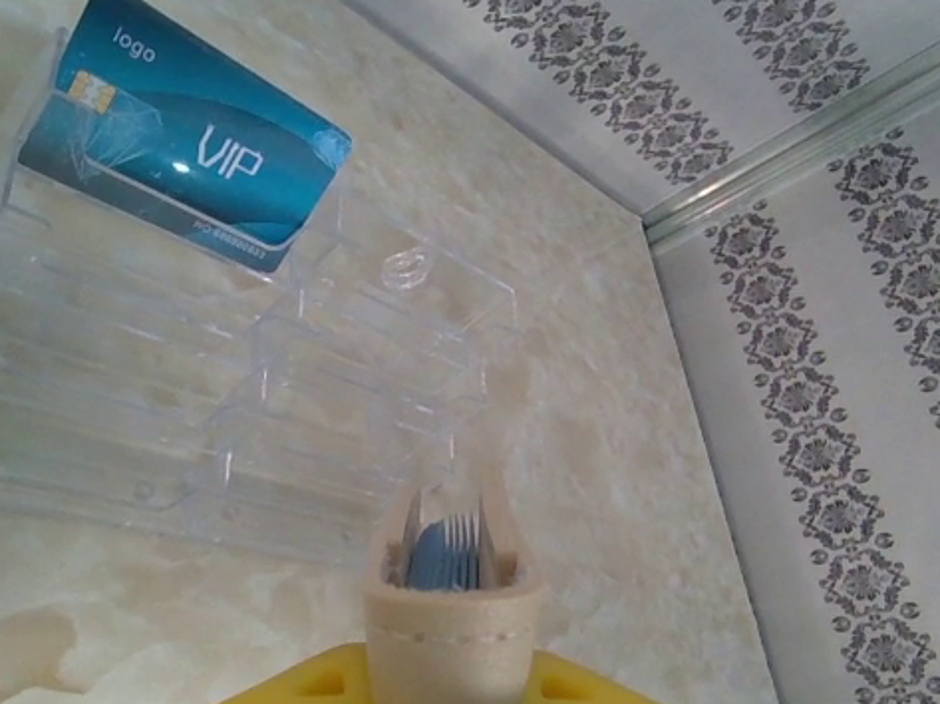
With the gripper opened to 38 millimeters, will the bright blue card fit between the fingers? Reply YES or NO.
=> NO.
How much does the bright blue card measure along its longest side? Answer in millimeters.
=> 87 millimeters.
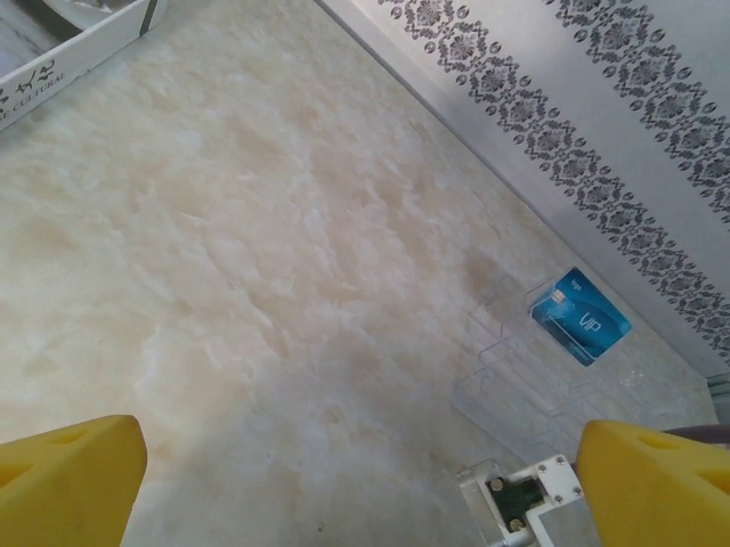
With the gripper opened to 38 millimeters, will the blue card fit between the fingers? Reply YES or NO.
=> NO.
